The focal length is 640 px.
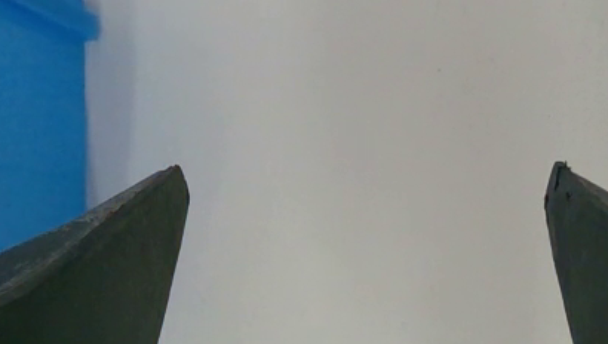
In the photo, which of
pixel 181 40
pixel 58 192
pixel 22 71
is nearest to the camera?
pixel 22 71

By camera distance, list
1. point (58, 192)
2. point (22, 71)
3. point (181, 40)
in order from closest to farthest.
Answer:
point (22, 71), point (58, 192), point (181, 40)

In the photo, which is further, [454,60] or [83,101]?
[83,101]

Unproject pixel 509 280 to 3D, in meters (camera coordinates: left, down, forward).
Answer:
(-0.110, 0.058, 0.338)

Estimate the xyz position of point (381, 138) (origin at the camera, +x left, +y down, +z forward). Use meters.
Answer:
(-0.044, -0.019, 0.357)

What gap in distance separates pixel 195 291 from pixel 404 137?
14.6 cm

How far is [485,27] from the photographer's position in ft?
1.14

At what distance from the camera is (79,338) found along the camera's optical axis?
0.10 metres

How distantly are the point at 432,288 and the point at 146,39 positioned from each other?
0.729ft

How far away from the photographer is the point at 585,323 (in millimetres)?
122

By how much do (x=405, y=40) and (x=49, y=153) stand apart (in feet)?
0.67

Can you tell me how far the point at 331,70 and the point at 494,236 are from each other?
130 millimetres

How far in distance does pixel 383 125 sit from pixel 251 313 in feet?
0.42

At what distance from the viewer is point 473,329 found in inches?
13.42

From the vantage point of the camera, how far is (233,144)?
376mm

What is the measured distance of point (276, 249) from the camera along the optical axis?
367mm

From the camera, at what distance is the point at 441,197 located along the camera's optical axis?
0.35 meters

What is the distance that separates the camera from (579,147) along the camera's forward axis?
0.33m

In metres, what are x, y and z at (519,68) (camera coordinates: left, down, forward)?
(-0.120, -0.057, 0.342)

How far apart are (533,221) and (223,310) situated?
0.18 meters

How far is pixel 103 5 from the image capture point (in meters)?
0.40

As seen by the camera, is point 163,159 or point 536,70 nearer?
point 536,70

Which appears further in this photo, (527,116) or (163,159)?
(163,159)
